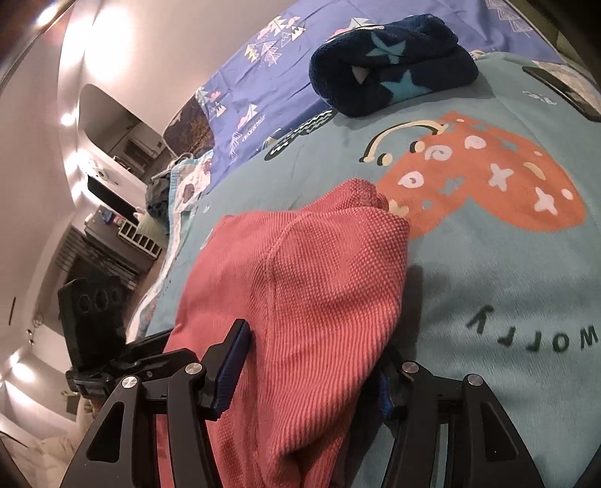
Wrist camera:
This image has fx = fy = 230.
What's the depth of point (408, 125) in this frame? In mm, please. Roughly 161 millimetres.
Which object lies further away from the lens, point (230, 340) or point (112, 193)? Point (112, 193).
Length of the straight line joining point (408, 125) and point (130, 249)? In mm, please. Roughly 4623 millimetres.
